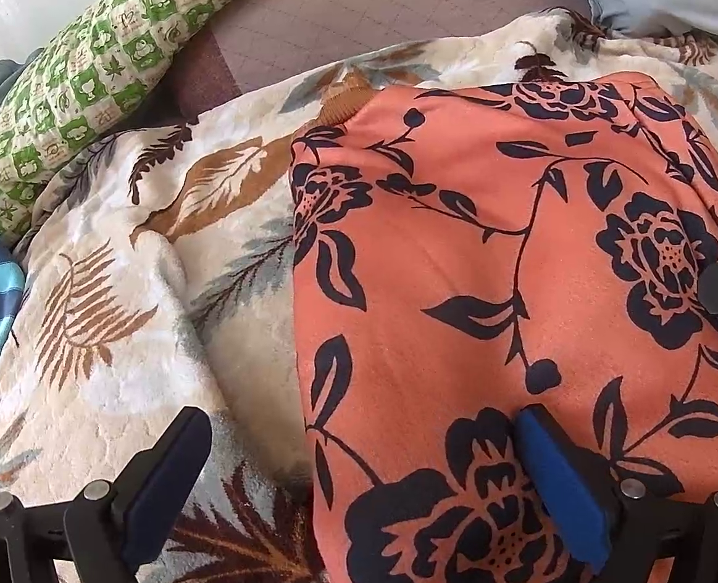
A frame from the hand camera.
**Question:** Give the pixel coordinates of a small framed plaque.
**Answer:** There isn't a small framed plaque in this view.

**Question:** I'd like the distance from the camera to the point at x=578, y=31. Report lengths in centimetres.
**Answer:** Approximately 28.0cm.

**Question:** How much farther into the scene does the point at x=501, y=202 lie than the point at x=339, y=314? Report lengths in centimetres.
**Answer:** Approximately 2.0cm.

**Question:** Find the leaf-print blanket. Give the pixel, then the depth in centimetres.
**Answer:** x=100, y=311, 24.2cm

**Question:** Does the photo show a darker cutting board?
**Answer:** No.

